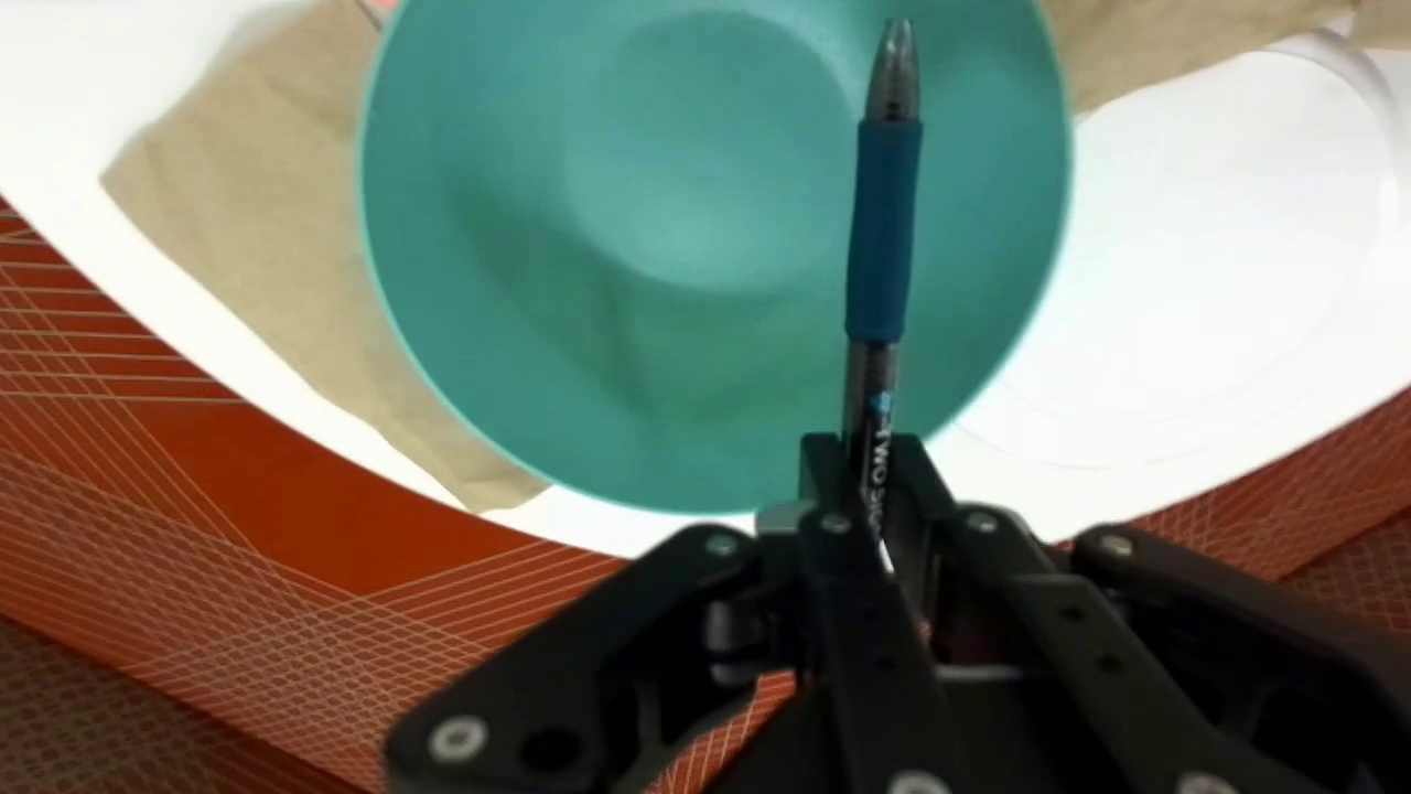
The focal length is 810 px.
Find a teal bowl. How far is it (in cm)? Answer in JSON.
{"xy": [610, 139], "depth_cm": 23.6}
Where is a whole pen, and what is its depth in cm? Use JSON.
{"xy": [889, 130], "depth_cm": 13.4}
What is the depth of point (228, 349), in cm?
26.3
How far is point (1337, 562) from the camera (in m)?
0.821
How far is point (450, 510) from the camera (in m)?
0.628
